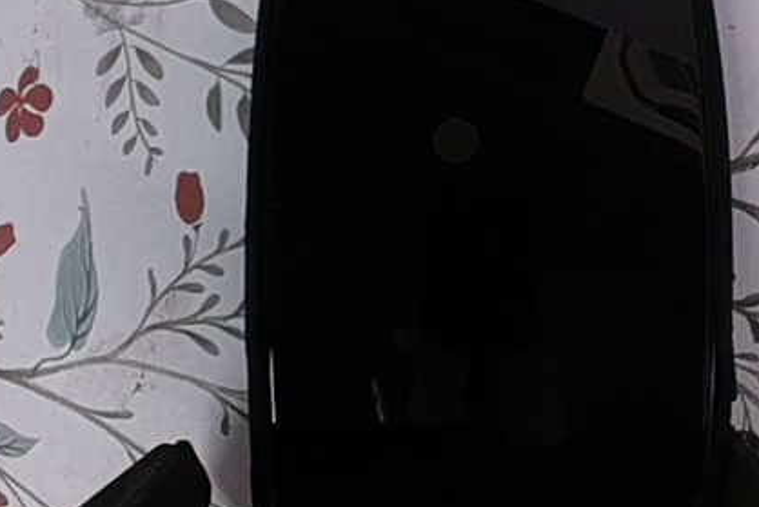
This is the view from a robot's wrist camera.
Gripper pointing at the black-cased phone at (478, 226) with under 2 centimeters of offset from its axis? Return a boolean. False
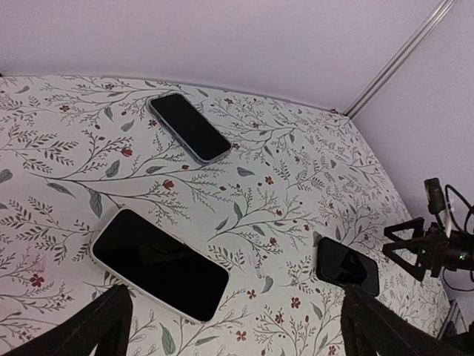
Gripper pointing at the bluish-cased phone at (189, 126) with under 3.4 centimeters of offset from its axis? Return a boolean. False
